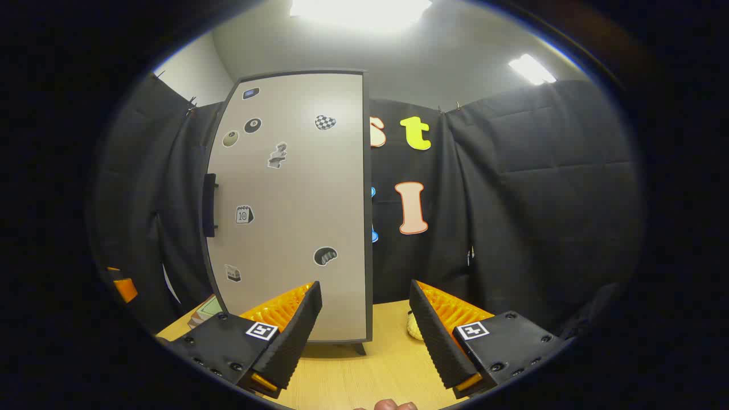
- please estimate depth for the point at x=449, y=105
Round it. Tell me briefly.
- 1.08 meters or so.
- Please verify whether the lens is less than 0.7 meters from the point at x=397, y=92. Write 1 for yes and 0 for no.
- 0
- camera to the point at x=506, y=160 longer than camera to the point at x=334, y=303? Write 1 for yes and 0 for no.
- 1
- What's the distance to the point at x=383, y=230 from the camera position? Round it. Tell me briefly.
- It's roughly 0.97 meters from the lens.
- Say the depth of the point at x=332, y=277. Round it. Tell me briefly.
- 0.35 meters or so.
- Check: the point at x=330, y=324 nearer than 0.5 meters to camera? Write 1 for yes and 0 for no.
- 1
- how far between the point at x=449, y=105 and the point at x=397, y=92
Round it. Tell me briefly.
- That's roughly 0.42 meters.
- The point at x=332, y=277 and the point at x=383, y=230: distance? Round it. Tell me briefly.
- Around 0.64 meters.
